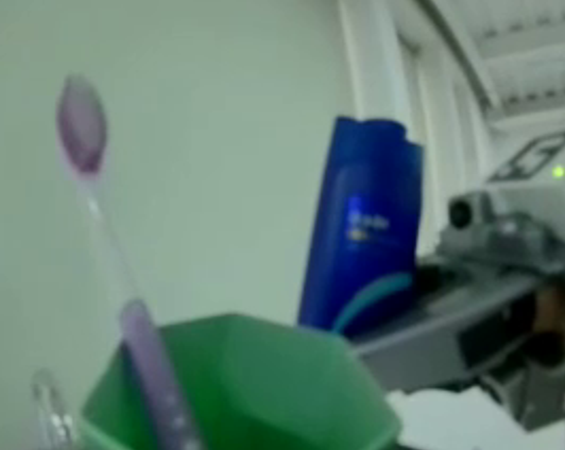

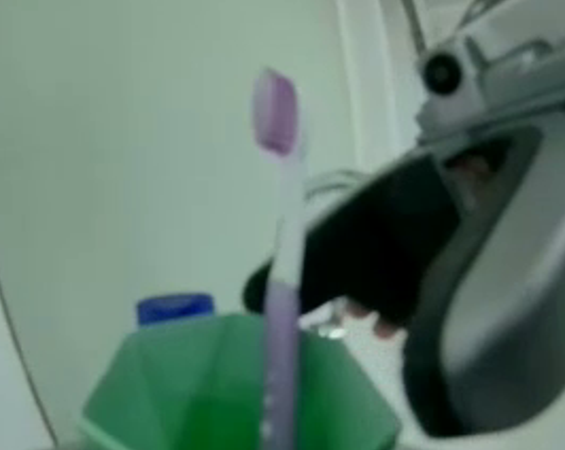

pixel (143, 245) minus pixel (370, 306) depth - 29.6 cm
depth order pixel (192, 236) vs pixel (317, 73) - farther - pixel (317, 73)
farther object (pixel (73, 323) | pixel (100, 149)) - pixel (100, 149)
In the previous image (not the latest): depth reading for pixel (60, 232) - 51.9 cm
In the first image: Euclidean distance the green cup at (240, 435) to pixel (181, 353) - 3.8 cm
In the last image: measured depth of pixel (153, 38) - 48.1 cm
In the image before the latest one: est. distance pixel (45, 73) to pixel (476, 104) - 397.9 cm
